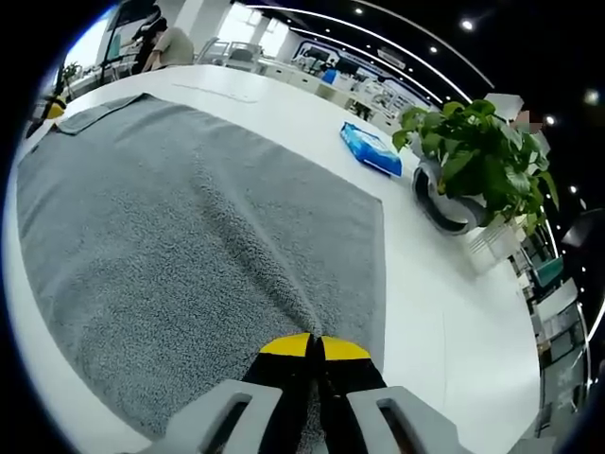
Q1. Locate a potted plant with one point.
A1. (463, 161)

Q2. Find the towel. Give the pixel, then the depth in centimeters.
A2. (190, 218), 12.9 centimeters

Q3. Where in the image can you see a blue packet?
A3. (370, 152)

